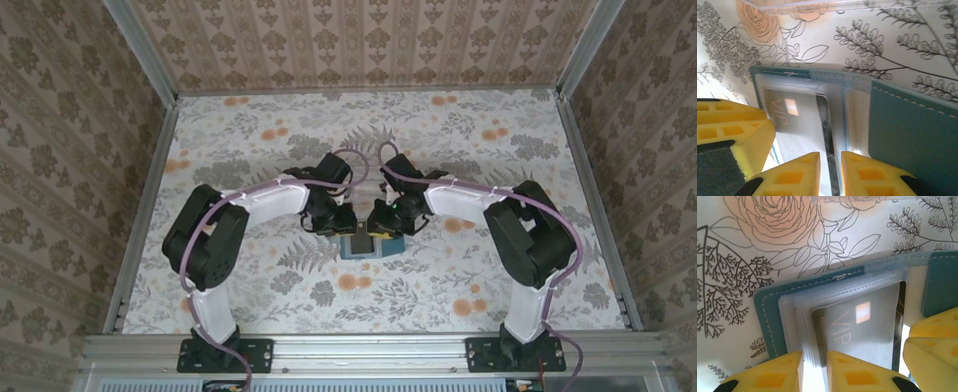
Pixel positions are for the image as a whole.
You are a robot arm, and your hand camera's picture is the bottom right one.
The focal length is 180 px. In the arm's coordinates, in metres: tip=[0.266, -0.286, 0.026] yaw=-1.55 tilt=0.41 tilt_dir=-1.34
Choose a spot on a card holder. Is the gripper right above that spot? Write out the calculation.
Card holder: pixel (771, 315)
Spot straight below the gripper: (814, 358)
Error right in the image: about -0.018 m
Error up in the image: about 0.025 m
Image right, in the arm's axes = (cos(yaw), sin(yaw)) = (cos(-1.55), sin(-1.55)) = (0.021, -1.000)
Image up, in the arm's axes = (-sin(yaw), cos(yaw)) = (1.000, 0.021)
Move = error right * image right + error up * image up = -0.018 * (0.021, -1.000) + 0.025 * (1.000, 0.021) = (0.025, 0.019) m
New position = tip + move = (0.266, -0.286) + (0.025, 0.019) = (0.291, -0.267) m
Distance to move = sqrt(0.025^2 + 0.019^2) = 0.031 m
Lined up (within 0.02 m)? 0.031 >= 0.02, so no
